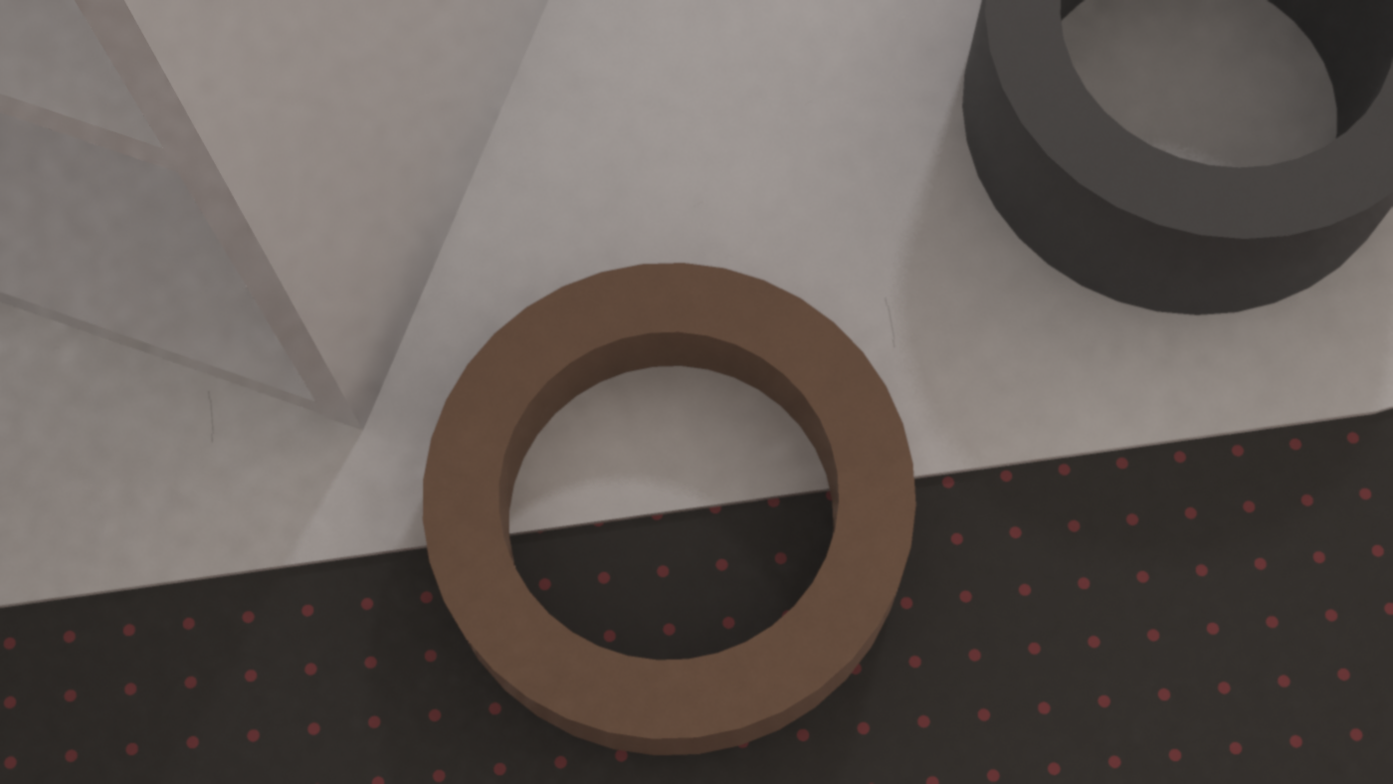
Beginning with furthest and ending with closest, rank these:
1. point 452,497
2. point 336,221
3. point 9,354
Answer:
point 9,354 > point 452,497 > point 336,221

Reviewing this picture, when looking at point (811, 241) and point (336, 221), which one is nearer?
point (336, 221)

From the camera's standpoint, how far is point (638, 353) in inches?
19.24

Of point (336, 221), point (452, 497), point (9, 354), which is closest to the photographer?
point (336, 221)

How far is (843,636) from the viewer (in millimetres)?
454

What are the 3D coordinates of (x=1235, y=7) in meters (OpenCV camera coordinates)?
(0.137, -0.097, 0.528)

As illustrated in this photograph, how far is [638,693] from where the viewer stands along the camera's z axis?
1.479 feet

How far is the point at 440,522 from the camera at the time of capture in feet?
1.521

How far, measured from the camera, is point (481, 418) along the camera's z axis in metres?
0.471

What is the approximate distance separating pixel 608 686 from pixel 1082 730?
0.360 feet

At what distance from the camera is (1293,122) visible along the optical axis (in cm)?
51.8

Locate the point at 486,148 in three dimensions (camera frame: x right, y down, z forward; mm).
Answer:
(-52, -61, 518)

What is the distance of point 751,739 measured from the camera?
47.0 centimetres

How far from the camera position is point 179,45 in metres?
0.322

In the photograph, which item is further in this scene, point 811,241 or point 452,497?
point 811,241

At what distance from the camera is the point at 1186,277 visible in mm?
480

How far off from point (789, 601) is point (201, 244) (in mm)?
165

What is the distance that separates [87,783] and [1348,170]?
1.032ft

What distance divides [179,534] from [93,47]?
15.8 cm

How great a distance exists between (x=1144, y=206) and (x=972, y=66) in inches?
2.49

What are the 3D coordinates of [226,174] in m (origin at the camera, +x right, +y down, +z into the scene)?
(-0.081, -0.037, 0.358)

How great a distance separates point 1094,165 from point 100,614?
250 millimetres
